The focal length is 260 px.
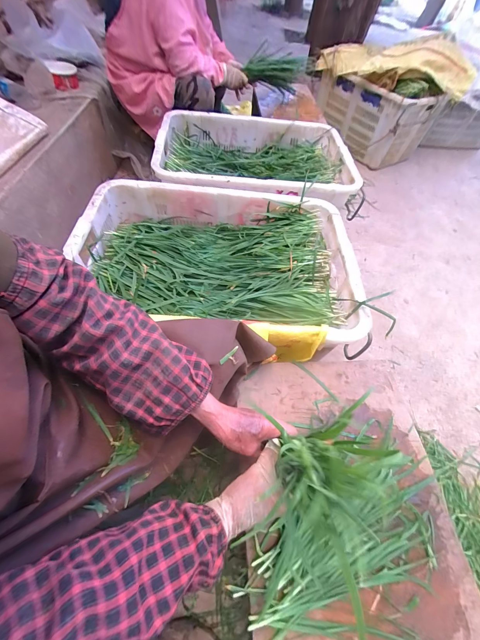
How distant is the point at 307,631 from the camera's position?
36.3cm

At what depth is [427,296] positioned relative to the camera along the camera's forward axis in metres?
1.116

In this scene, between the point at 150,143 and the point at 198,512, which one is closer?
the point at 198,512

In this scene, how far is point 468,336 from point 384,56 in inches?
53.53

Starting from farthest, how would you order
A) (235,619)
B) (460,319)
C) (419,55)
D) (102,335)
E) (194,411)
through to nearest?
(419,55)
(460,319)
(235,619)
(194,411)
(102,335)

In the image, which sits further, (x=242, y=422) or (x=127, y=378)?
(x=242, y=422)

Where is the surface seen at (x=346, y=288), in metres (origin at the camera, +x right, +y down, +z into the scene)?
(0.258, -0.076, 0.638)

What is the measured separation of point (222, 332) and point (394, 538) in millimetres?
433

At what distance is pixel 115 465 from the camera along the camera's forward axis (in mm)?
394

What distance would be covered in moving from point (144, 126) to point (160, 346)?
3.696 feet

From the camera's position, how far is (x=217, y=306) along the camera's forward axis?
2.100 feet

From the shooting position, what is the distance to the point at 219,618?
21.90 inches

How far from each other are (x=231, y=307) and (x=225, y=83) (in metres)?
1.012

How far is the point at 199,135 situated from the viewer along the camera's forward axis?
102.9 centimetres

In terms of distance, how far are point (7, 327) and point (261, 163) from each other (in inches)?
41.33

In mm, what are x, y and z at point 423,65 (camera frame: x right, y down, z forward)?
(934, -1297, 1345)

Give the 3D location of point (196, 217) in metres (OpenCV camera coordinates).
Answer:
(-0.135, -0.315, 0.808)

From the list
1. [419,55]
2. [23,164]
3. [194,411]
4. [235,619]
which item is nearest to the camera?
[194,411]

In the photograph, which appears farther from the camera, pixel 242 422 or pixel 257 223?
pixel 257 223

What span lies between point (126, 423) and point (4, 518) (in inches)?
6.25

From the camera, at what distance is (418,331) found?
101.4 cm

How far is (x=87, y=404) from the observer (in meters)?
0.414

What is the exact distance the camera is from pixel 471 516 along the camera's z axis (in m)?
0.668
